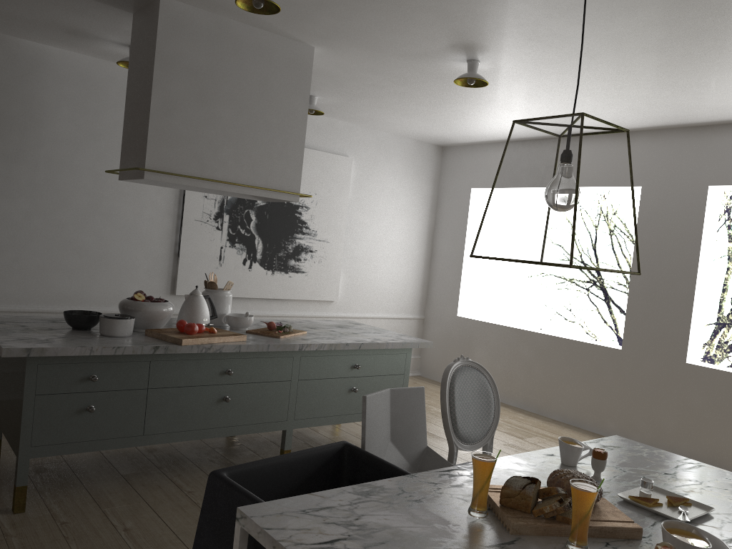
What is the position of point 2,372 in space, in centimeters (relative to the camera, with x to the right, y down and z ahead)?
(-174, 47, 303)

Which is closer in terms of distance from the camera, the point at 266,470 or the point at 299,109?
the point at 266,470

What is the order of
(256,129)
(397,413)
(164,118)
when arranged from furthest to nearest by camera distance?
(256,129) > (164,118) > (397,413)

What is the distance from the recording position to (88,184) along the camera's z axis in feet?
14.6

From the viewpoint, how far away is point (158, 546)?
251cm

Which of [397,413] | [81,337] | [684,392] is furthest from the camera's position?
[684,392]

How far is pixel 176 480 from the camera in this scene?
319 cm

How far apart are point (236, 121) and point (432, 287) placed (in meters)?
3.56

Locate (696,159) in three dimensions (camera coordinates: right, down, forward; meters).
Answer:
(2.36, -0.82, 4.52)

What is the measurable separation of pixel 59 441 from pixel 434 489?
5.77ft

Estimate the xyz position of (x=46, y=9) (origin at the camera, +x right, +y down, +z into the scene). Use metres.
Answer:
(-1.75, -1.45, 3.47)

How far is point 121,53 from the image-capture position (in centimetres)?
421

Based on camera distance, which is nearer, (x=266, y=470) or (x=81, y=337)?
(x=266, y=470)

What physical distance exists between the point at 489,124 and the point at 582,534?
13.6 ft

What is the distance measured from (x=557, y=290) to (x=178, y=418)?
3.89m

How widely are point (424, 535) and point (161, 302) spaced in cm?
208

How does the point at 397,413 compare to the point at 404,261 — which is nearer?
the point at 397,413

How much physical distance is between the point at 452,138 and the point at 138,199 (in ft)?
9.56

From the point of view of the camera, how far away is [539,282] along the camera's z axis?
19.7 ft

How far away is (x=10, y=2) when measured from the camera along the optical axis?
3418 millimetres

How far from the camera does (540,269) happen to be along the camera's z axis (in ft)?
19.7

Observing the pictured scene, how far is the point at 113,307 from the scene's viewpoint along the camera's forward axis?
464cm

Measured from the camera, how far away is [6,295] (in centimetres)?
420
